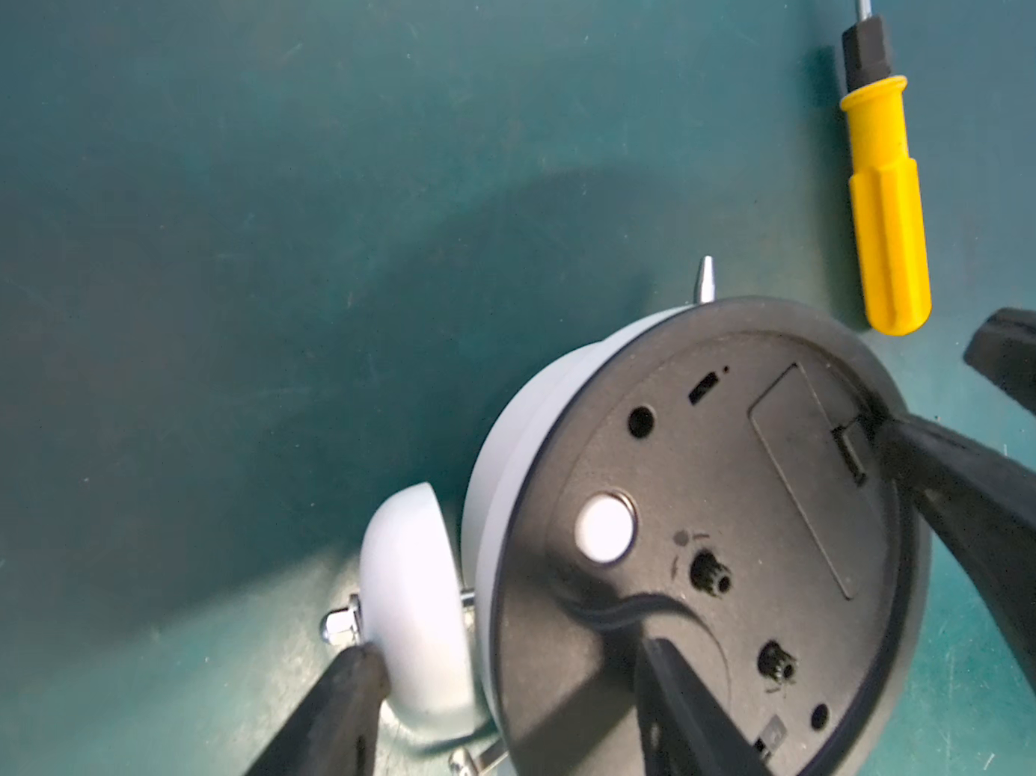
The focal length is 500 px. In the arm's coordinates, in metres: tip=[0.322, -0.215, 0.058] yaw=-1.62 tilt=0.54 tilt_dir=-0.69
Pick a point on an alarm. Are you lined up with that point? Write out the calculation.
Alarm: pixel (698, 538)
Going straight down, the gripper lands at: (512, 644)
Offset right in the picture ≈ 0.040 m
Offset up in the picture ≈ 0.014 m
Picture right, in the arm's axes = (cos(yaw), sin(yaw)) = (cos(-1.62), sin(-1.62)) = (-0.049, -0.999)
Picture up, in the arm's axes = (-sin(yaw), cos(yaw)) = (0.999, -0.049)
Move = offset right × picture right + offset up × picture up = 0.040 × (-0.049, -0.999) + 0.014 × (0.999, -0.049) = (0.012, -0.041) m
New position = tip + move = (0.322, -0.215) + (0.012, -0.041) = (0.334, -0.256) m
Distance to move = √(0.012² + (-0.041)²) = 0.043 m
Lined up (within 0.02 m)? 0.043 ≥ 0.02, so no
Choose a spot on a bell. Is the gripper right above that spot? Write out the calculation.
Bell: pixel (410, 602)
Going straight down, the gripper lands at: (512, 644)
Offset right in the picture ≈ -0.018 m
Offset up in the picture ≈ 0.008 m
Picture right, in the arm's axes = (cos(yaw), sin(yaw)) = (cos(-1.62), sin(-1.62)) = (-0.049, -0.999)
Picture up, in the arm's axes = (-sin(yaw), cos(yaw)) = (0.999, -0.049)
Move = offset right × picture right + offset up × picture up = -0.018 × (-0.049, -0.999) + 0.008 × (0.999, -0.049) = (0.009, 0.018) m
New position = tip + move = (0.322, -0.215) + (0.009, 0.018) = (0.331, -0.197) m
Distance to move = √(0.009² + 0.018²) = 0.02012 m
Lined up (within 0.02 m)? 0.02012 ≥ 0.02, so no
